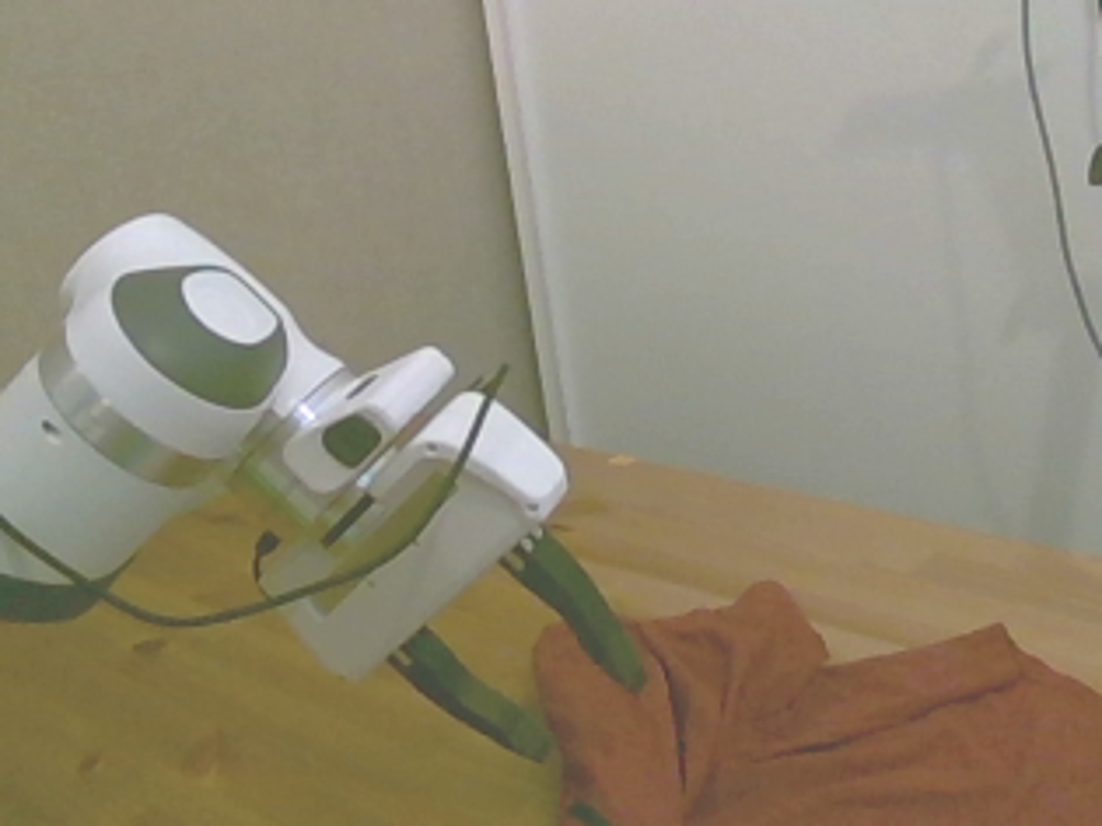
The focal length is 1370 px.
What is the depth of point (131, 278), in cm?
61.5
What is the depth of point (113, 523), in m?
0.61
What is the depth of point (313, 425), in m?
0.68
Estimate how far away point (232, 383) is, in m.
0.61
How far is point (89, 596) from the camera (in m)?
0.63
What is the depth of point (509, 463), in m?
0.66
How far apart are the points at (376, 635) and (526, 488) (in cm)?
14.9
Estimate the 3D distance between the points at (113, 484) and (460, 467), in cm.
16.0
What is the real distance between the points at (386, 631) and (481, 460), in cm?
14.1
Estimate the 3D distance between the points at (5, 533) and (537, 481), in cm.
23.9
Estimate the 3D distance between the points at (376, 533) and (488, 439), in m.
0.10
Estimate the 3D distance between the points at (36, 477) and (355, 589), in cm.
19.5
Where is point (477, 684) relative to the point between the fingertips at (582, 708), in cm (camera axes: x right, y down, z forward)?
-5.8, -0.8, 1.8
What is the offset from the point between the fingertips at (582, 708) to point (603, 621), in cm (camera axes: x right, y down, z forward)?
1.1, -5.4, -2.7
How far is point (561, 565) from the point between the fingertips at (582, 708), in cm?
8.9
